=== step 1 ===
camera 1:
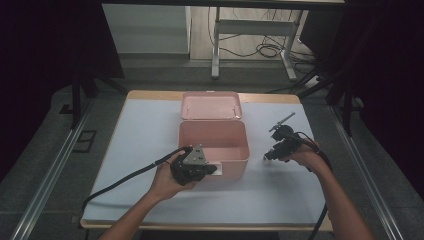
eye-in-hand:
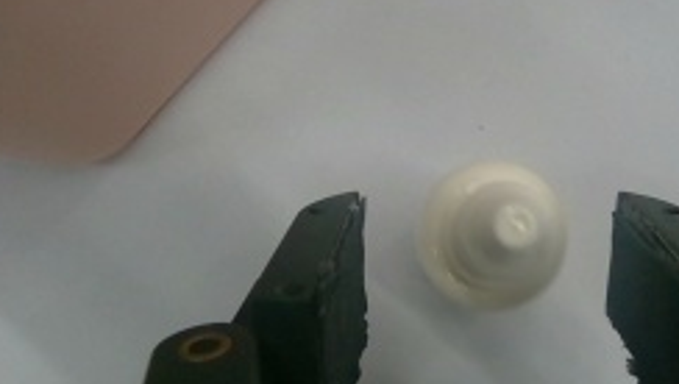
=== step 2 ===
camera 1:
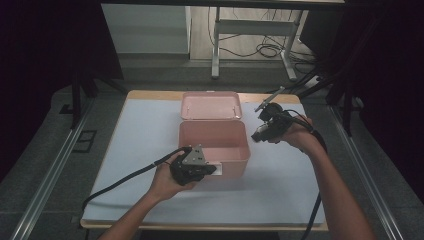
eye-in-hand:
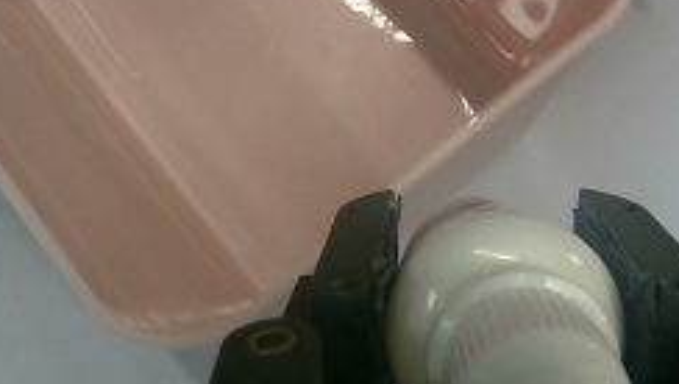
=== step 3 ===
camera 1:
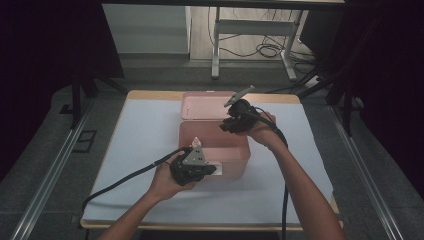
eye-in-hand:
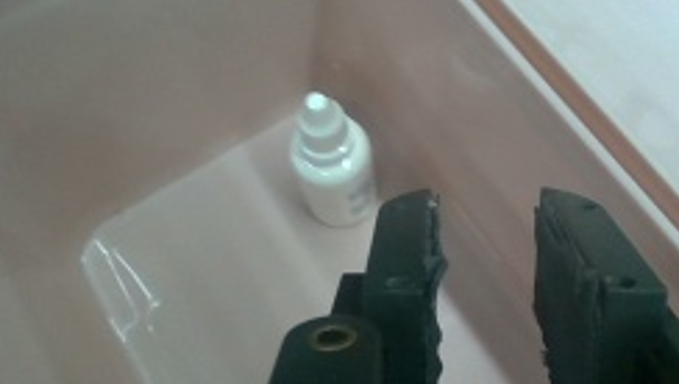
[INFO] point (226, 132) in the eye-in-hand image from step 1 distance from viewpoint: 18.1 cm
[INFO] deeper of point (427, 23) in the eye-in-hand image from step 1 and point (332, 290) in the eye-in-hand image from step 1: Point (427, 23) in the eye-in-hand image from step 1
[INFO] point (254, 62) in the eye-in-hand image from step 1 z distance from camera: 18.1 cm
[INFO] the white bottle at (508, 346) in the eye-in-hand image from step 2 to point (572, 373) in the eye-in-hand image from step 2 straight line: 0.8 cm
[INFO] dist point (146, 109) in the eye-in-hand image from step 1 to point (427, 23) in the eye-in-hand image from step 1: 8.1 cm
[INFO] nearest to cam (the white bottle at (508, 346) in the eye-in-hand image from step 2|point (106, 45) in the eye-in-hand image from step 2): The white bottle at (508, 346) in the eye-in-hand image from step 2
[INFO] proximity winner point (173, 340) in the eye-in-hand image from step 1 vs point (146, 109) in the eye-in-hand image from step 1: Point (173, 340) in the eye-in-hand image from step 1
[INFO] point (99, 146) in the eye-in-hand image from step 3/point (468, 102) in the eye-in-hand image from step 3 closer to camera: Point (468, 102) in the eye-in-hand image from step 3
